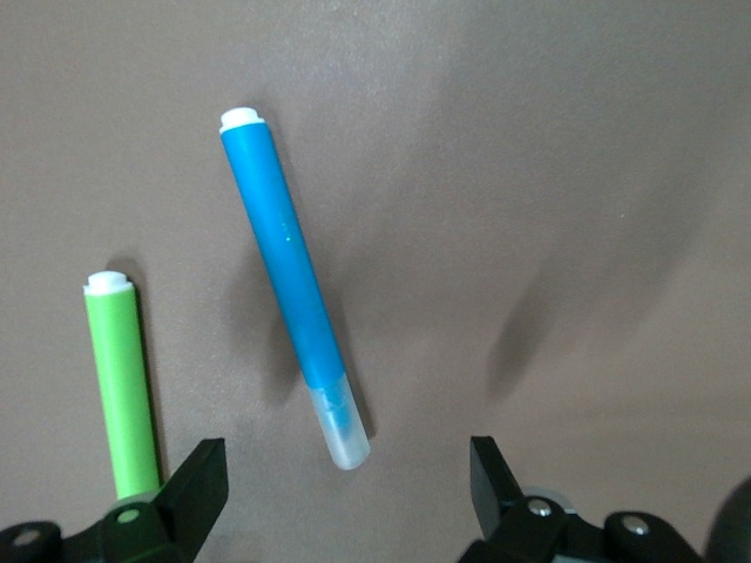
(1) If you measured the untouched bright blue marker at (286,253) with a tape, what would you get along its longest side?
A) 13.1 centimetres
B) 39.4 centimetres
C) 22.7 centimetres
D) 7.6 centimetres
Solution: A
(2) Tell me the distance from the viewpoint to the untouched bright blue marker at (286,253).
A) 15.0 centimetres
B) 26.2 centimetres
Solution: A
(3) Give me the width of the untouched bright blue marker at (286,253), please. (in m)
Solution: 0.015 metres
